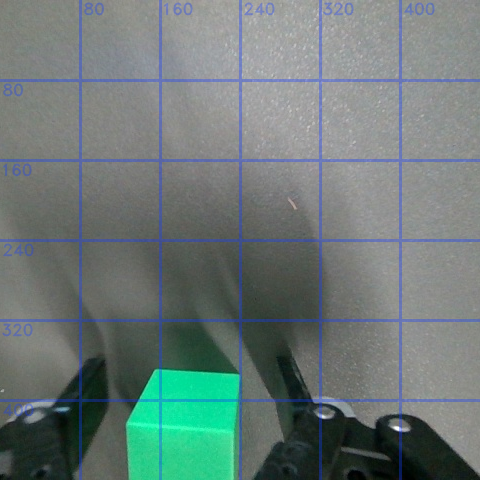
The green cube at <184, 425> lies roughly 4.4 centimetres from the fingertips.
